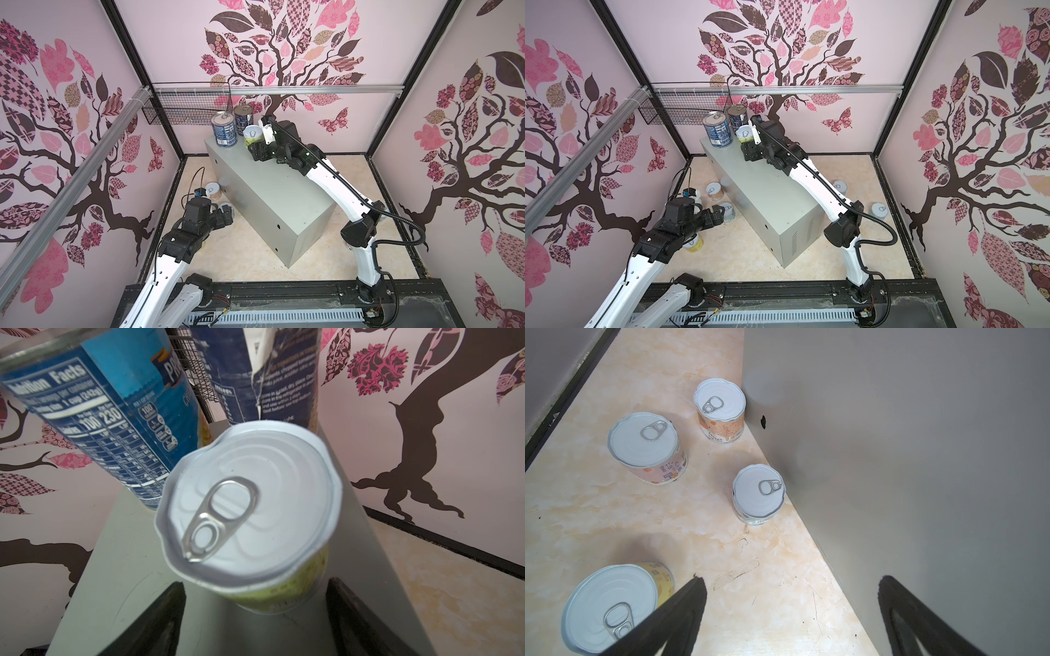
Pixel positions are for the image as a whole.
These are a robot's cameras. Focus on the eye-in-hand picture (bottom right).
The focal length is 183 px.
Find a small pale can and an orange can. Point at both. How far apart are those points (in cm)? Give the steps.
Small pale can: pixel (758, 489), depth ≈ 25.6 cm
Orange can: pixel (721, 404), depth ≈ 28.0 cm
Difference across the image ≈ 13.5 cm
Depth difference = 28.0 - 25.6 = 2.4 cm
Straight-line distance = √(difference across the image² + depth difference²) = √(13.5² + 2.4²) = 13.7 cm
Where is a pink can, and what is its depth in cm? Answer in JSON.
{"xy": [644, 441], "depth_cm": 23.2}
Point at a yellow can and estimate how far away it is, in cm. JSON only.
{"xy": [610, 608], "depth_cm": 17.8}
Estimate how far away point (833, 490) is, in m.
0.210
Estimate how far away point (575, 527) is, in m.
0.234
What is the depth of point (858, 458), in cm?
16.0
